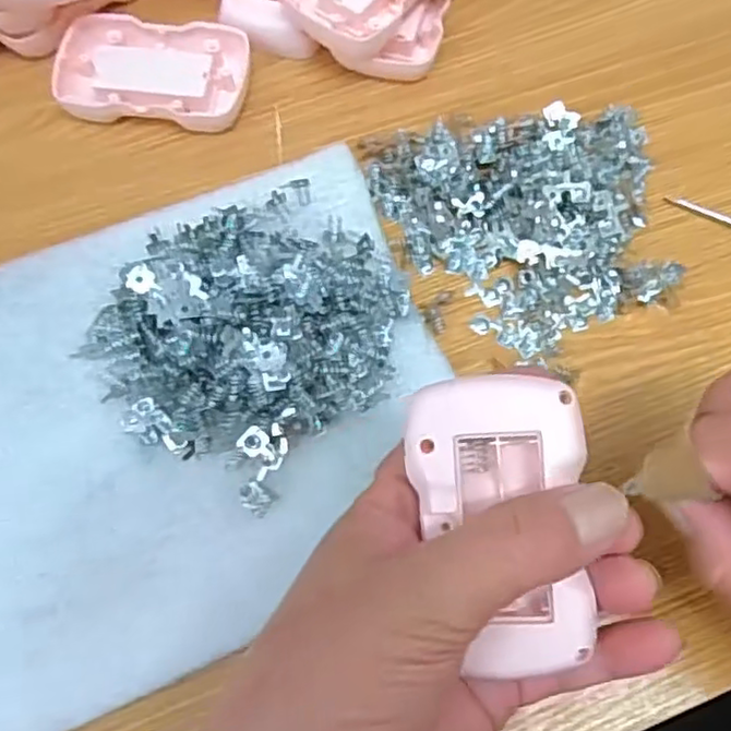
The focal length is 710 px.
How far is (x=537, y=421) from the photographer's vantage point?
0.201m

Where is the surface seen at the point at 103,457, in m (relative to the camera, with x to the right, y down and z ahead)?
(-0.103, 0.037, 0.288)

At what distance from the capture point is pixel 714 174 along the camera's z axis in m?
0.343

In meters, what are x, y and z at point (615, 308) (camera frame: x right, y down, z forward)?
(0.111, -0.025, 0.311)

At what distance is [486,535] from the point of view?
0.590 feet

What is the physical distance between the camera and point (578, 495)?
187 mm

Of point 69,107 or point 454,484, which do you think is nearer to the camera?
point 454,484

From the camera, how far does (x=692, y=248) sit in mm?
323

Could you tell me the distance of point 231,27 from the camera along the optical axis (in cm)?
35.7

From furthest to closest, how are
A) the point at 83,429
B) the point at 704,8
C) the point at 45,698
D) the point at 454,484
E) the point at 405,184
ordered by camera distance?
the point at 704,8 > the point at 405,184 > the point at 83,429 > the point at 45,698 > the point at 454,484

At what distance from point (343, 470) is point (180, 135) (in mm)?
189

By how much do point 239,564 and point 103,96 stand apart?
0.230m

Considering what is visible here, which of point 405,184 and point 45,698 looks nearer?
point 45,698

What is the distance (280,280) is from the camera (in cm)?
28.8

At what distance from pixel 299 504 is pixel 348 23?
0.223m

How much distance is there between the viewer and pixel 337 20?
337 millimetres

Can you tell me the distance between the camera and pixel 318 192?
324mm

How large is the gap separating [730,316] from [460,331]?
121mm

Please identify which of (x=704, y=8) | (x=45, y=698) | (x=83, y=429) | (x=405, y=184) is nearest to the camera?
(x=45, y=698)

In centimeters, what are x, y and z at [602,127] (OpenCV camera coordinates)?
(11.3, -11.4, 33.7)

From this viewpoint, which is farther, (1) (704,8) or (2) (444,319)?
(1) (704,8)

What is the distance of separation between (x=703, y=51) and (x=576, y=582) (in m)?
0.298
